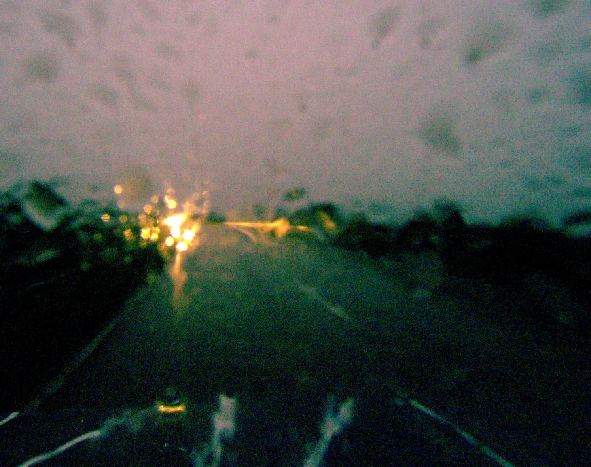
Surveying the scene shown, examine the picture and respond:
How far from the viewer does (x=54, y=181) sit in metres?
46.9

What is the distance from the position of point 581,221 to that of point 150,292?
102 m

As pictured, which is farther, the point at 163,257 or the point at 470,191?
the point at 163,257

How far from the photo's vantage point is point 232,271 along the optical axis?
34.0ft

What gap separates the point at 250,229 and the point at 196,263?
85.6 feet

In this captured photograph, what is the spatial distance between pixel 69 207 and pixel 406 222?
6506 cm

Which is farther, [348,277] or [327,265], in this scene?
[327,265]

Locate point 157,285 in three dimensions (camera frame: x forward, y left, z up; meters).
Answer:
(8.48, 3.43, -1.30)

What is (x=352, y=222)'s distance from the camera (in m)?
69.1

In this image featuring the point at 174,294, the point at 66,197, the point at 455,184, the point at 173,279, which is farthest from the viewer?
the point at 66,197

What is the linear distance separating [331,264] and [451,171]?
29.1ft

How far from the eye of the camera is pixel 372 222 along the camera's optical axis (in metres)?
80.7

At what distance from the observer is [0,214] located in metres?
42.7

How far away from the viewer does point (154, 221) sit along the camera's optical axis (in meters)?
60.2

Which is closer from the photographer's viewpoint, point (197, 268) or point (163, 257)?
point (197, 268)

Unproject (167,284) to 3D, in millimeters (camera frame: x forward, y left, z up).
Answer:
(8627, 3224, -1274)

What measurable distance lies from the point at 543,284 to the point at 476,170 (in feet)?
82.9

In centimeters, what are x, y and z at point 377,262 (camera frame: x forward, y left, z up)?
(1207, -247, -90)

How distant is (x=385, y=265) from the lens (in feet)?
37.0

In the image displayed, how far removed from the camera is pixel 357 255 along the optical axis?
45.6 ft

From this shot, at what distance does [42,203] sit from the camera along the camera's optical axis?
4616 centimetres

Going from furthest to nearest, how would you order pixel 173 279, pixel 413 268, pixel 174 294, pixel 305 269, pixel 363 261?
pixel 363 261 > pixel 413 268 > pixel 305 269 > pixel 173 279 > pixel 174 294

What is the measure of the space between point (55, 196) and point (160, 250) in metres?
40.1
